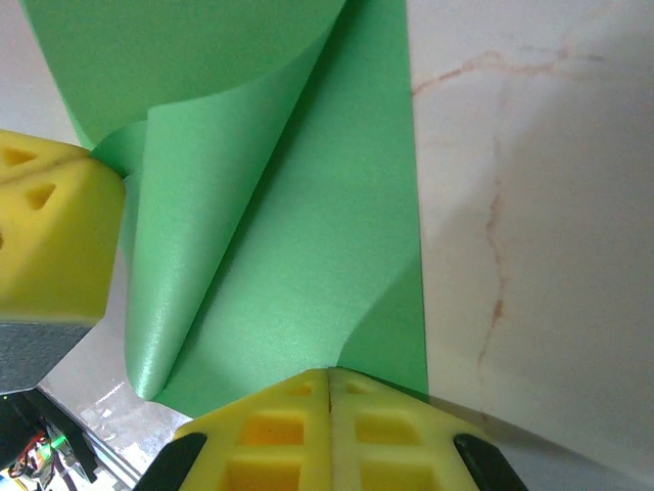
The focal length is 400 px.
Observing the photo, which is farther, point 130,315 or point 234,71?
point 130,315

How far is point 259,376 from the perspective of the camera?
10.7cm

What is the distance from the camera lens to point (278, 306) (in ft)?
0.296

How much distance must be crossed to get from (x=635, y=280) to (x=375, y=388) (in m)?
0.048

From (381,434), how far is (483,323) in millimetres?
28

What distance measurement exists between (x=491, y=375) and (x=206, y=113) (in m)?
0.063

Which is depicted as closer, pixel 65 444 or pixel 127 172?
pixel 127 172

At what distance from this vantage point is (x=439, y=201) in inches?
2.32

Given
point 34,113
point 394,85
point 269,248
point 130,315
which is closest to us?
point 394,85

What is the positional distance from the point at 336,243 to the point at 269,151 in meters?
0.020

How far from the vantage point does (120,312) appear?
156 mm

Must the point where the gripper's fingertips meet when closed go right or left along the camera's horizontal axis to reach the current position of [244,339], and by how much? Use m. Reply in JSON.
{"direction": "left", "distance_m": 0.022}

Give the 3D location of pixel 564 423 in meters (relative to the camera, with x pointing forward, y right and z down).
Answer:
(0.063, 0.038, 0.028)

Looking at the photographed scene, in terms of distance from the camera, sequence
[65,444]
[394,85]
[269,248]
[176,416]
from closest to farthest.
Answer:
[394,85]
[269,248]
[176,416]
[65,444]

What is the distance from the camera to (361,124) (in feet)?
0.199

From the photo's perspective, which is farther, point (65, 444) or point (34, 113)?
point (65, 444)

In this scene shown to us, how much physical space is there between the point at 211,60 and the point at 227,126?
1.2 centimetres

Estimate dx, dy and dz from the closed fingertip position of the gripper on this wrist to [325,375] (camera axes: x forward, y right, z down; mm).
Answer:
(-8, -1, -6)

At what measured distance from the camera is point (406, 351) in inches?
2.98

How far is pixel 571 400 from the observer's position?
0.060 m

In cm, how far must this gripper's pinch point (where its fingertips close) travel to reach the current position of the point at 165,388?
8.2

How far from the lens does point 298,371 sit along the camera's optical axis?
0.097 metres

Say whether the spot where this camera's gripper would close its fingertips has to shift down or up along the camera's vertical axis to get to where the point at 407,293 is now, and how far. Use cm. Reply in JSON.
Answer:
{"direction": "up", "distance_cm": 2.5}

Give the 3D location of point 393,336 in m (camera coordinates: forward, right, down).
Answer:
(0.075, 0.013, 0.017)

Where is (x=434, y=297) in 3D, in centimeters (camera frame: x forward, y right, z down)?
(6.7, 1.8, 0.9)

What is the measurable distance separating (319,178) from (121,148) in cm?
4.9

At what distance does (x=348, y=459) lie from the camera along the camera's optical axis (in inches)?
2.26
